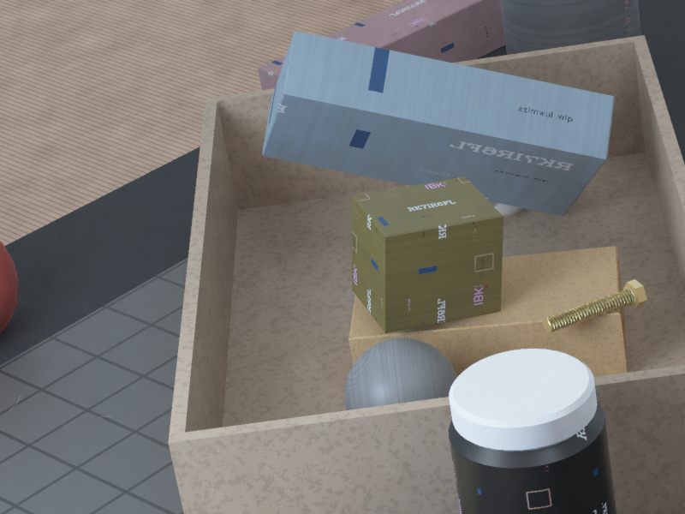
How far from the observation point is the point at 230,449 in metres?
1.072

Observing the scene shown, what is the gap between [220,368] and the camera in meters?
1.239

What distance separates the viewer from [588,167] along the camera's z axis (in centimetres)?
128.7

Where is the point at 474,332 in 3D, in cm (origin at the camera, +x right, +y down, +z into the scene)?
(6.6, 3.8, 119.1)

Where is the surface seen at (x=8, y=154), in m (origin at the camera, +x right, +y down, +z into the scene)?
(-0.429, -0.131, 3.058)

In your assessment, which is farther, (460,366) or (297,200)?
(297,200)

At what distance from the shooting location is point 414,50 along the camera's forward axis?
1.548 metres

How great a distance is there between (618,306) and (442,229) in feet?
0.319

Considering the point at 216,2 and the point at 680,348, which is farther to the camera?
the point at 216,2

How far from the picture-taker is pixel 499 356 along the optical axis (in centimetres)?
102.5

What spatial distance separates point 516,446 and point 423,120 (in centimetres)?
32.1

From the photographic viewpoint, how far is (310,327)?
1.292m

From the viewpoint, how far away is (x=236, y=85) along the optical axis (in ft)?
10.312

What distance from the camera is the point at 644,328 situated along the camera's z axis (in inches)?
48.70

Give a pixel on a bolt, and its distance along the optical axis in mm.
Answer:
[598,307], 1176 mm

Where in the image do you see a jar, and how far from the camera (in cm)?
[529,437], 97.9 cm

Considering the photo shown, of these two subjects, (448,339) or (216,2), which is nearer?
(448,339)

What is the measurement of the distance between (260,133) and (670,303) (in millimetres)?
287

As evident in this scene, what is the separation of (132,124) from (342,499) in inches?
80.10
